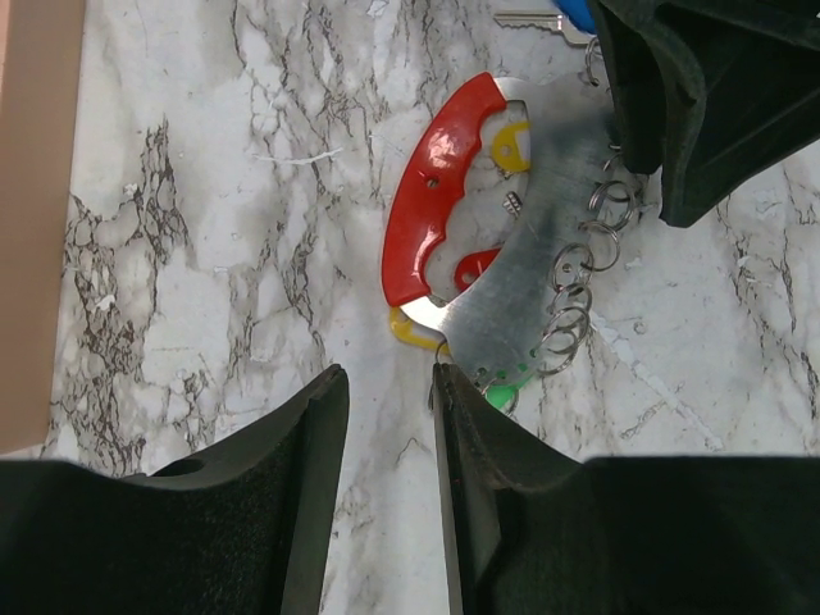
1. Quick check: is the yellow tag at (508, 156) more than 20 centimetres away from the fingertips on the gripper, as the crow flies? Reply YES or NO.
NO
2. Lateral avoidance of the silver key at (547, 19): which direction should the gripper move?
left
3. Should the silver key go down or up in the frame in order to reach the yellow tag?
down
